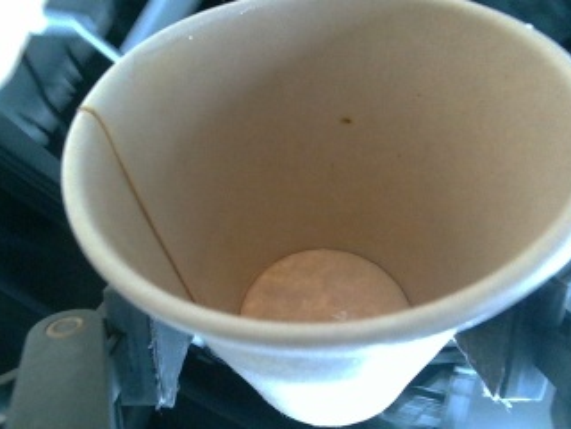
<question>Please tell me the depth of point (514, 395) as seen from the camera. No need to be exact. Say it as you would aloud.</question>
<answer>Seven centimetres.</answer>
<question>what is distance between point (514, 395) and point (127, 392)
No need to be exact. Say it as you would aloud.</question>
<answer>Seven centimetres.</answer>
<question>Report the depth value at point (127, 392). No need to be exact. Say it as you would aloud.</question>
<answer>Seven centimetres.</answer>
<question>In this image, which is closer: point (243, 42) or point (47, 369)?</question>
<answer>Point (47, 369).</answer>
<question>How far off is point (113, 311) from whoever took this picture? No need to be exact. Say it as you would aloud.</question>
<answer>Seven centimetres.</answer>
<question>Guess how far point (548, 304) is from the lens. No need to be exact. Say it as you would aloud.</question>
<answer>Seven centimetres.</answer>
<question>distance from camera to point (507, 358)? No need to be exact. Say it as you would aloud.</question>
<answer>Seven centimetres.</answer>
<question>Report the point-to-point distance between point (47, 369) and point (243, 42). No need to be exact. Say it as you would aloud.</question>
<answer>Seven centimetres.</answer>
